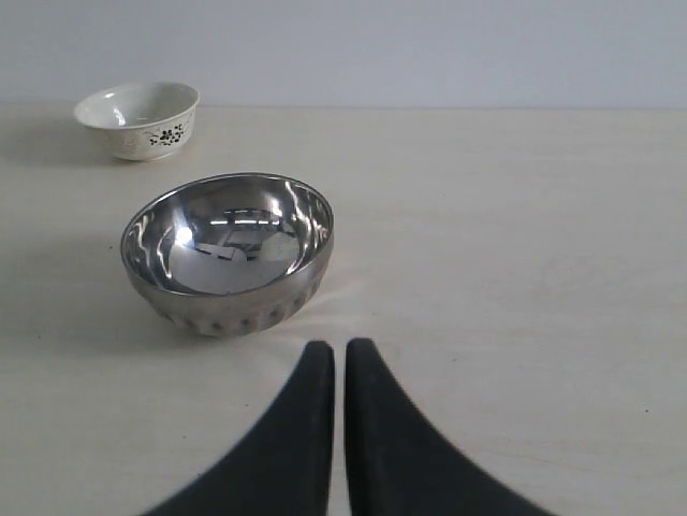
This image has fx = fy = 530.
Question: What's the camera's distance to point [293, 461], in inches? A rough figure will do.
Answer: 3 in

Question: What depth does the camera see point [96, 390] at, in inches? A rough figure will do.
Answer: 13 in

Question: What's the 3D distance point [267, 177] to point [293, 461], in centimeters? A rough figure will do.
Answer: 33 cm

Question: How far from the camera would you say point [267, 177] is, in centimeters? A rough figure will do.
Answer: 39 cm

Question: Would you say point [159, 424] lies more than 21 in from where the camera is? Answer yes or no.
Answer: no

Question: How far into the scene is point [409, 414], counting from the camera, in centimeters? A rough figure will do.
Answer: 8 cm

